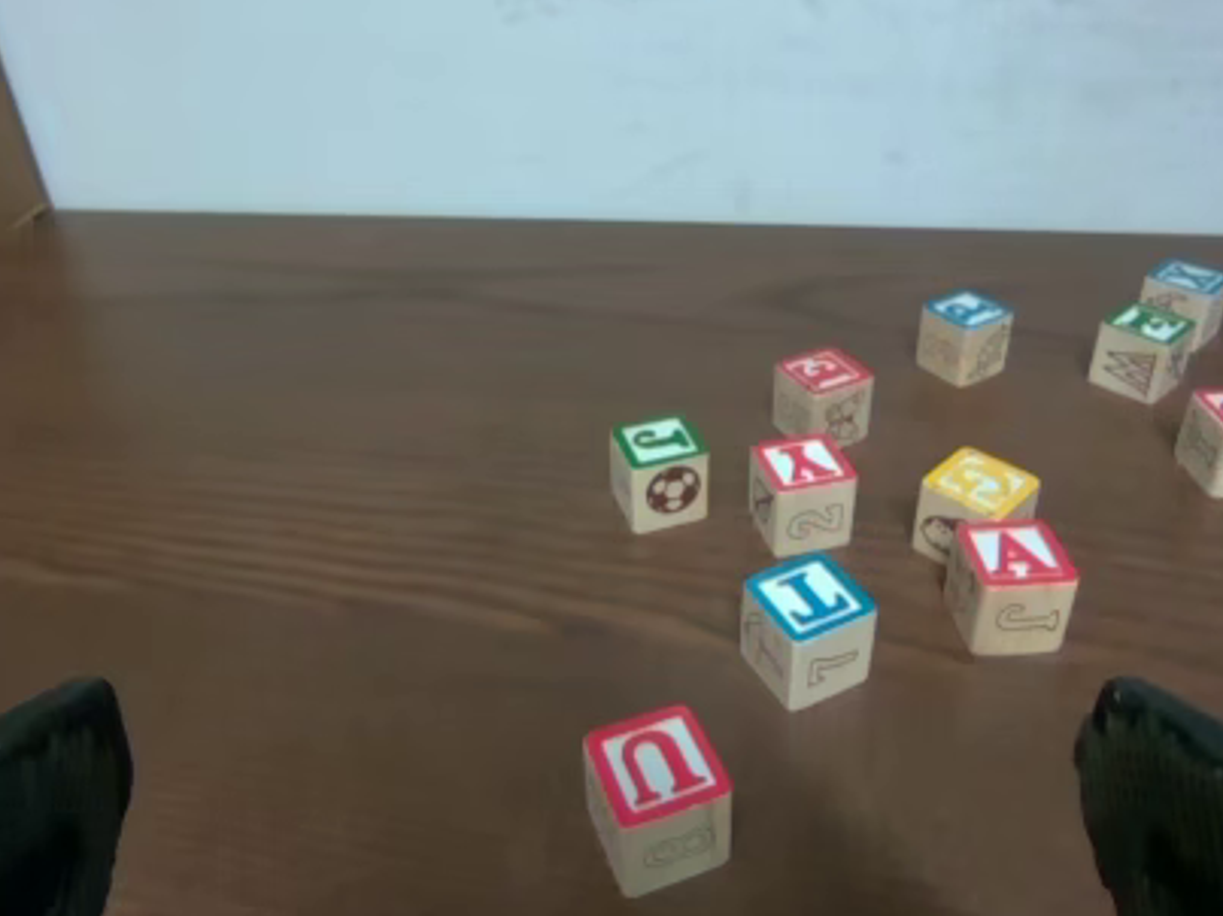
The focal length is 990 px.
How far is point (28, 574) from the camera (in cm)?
37.1
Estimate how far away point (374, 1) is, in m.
0.590
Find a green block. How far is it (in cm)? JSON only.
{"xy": [660, 441], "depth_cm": 37.0}
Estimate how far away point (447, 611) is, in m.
0.343
